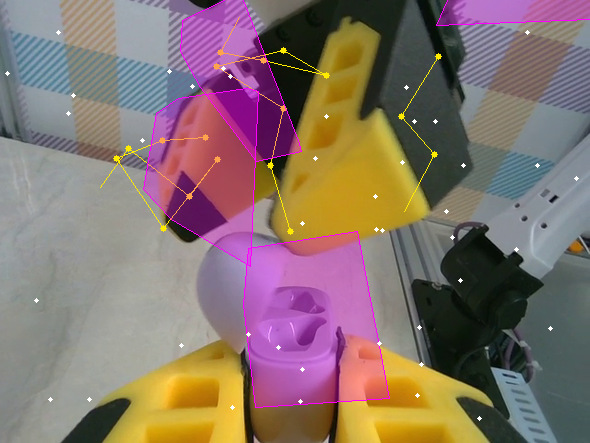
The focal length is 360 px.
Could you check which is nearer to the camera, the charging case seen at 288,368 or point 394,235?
charging case seen at 288,368
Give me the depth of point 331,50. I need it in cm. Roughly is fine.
10
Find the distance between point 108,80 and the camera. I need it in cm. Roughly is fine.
64
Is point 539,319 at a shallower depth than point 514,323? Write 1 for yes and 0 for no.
0
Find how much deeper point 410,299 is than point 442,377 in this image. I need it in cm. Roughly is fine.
44
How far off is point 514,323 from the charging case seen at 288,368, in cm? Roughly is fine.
39
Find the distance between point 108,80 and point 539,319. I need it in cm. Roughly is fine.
81
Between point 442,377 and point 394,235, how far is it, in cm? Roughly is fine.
59
